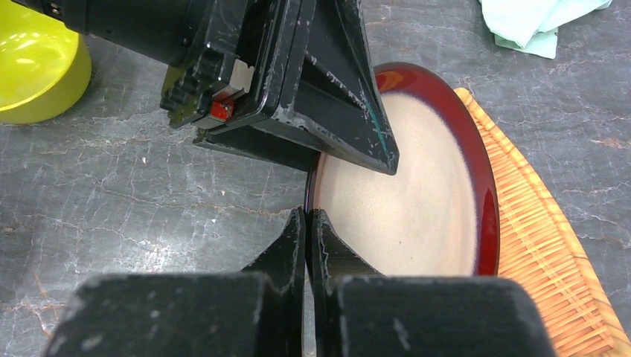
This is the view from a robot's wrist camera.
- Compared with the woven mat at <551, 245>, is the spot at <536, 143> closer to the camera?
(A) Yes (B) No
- (B) No
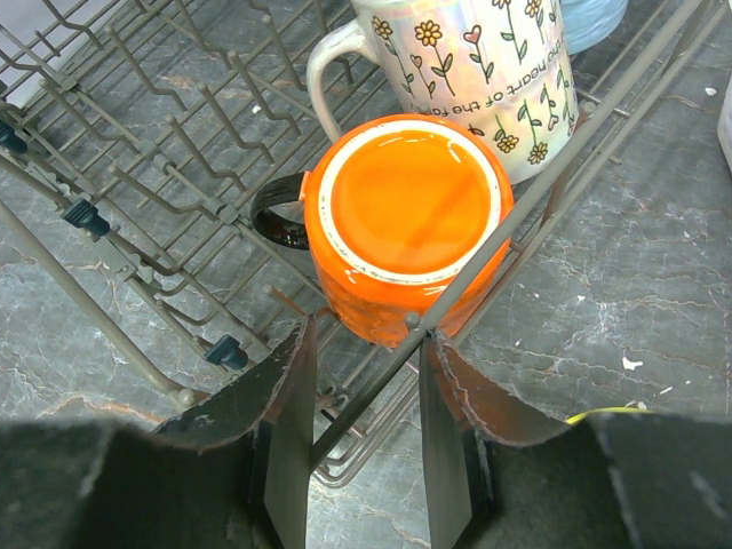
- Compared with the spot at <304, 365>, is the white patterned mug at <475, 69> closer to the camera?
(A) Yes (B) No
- (B) No
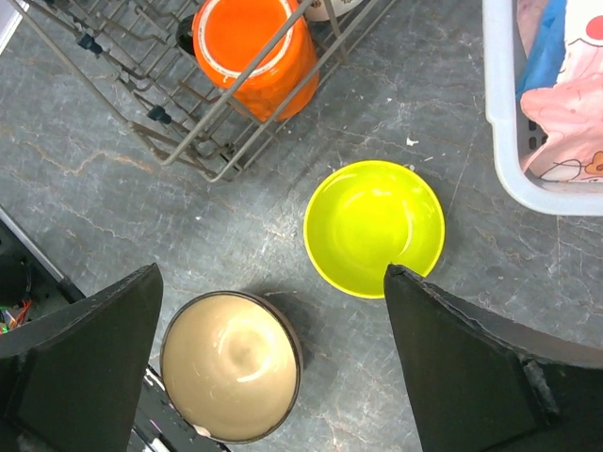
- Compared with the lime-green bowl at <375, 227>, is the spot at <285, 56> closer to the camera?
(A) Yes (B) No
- (A) Yes
